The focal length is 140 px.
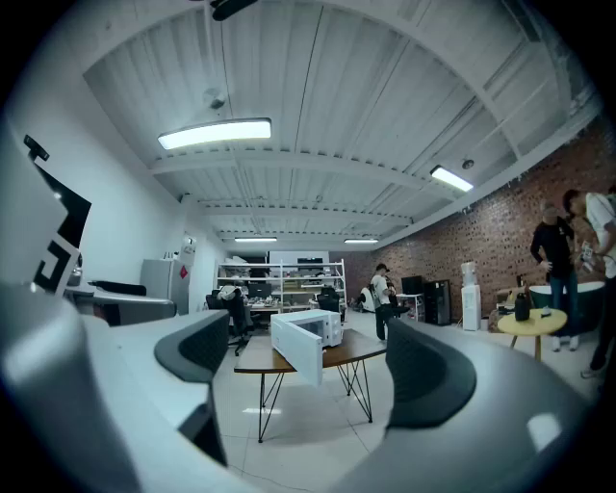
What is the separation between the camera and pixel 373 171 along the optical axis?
221.7 centimetres

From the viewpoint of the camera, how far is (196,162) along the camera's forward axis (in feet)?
5.732

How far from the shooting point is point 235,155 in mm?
1854

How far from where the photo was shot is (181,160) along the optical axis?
1.698 metres

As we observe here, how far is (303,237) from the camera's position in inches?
184.83

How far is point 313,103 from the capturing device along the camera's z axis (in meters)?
1.328
